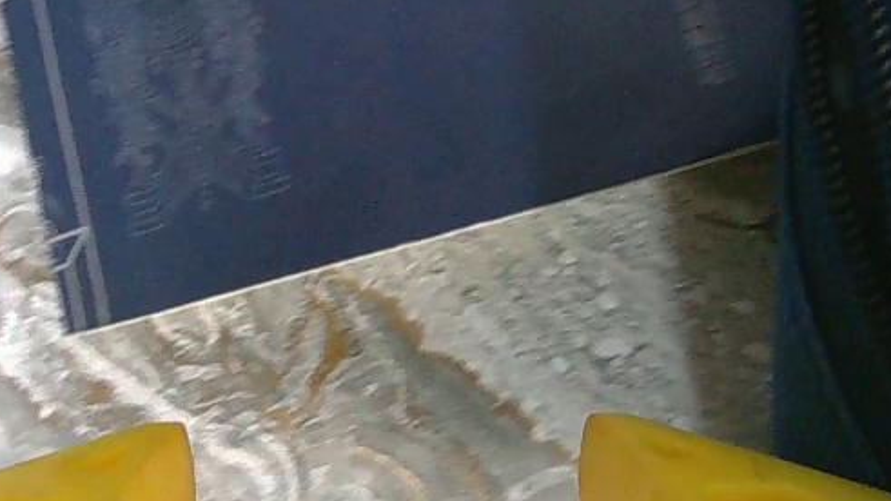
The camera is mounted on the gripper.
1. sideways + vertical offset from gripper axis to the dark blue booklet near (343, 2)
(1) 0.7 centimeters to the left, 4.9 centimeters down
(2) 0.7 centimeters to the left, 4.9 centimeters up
(2)
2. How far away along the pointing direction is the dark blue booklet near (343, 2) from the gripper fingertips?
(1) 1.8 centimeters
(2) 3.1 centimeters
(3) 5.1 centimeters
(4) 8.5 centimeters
(3)
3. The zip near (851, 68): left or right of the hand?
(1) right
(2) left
(1)
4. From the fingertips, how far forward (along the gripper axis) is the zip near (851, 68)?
1.4 centimeters
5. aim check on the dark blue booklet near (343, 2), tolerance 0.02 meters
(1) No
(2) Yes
(1)
